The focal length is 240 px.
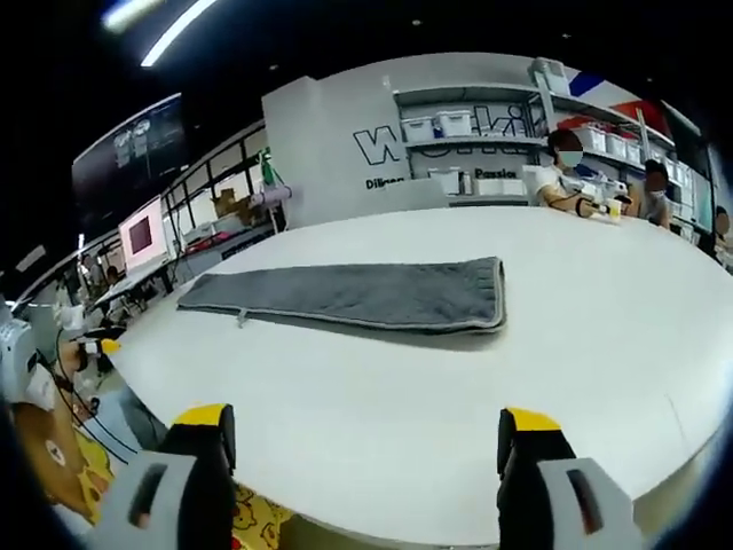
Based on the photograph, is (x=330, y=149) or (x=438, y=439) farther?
(x=330, y=149)

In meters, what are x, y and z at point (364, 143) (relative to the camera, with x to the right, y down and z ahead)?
(-0.043, -1.746, 2.420)

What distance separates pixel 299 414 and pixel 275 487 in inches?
2.86

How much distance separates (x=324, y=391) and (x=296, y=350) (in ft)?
0.275

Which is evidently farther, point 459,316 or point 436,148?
point 436,148

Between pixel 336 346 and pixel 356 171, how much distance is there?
2770 millimetres

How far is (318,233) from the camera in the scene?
105.2cm

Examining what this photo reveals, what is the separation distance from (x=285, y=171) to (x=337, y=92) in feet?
4.005

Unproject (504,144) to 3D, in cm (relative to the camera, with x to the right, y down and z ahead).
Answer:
(152.7, -166.9, 200.4)

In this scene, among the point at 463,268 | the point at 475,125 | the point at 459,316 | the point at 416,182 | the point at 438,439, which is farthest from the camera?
the point at 475,125

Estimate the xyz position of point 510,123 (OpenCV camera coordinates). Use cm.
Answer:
(160.6, -193.1, 185.8)

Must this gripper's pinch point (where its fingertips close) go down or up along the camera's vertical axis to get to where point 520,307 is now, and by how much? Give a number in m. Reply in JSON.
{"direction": "up", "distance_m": 0.038}

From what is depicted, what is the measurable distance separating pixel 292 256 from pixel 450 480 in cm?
72.0

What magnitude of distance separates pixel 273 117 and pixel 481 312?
132.99 inches

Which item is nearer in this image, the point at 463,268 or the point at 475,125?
the point at 463,268

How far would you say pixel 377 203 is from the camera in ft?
8.951

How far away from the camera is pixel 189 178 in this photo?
12.246ft

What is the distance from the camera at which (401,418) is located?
0.542 feet

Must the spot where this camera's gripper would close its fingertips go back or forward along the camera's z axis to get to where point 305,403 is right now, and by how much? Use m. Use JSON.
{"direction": "forward", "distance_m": 0.066}

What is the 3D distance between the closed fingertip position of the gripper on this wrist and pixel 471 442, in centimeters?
7.6

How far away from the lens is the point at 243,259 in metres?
0.875

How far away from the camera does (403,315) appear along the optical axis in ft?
0.871

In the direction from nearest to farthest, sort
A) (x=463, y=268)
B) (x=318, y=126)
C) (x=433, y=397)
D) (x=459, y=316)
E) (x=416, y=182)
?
(x=433, y=397) < (x=459, y=316) < (x=463, y=268) < (x=416, y=182) < (x=318, y=126)

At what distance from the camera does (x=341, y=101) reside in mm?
2188

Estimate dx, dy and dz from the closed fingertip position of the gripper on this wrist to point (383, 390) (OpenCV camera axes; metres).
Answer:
(0.001, 0.028, 0.069)

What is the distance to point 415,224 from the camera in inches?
32.21

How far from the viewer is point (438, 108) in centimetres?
200.5
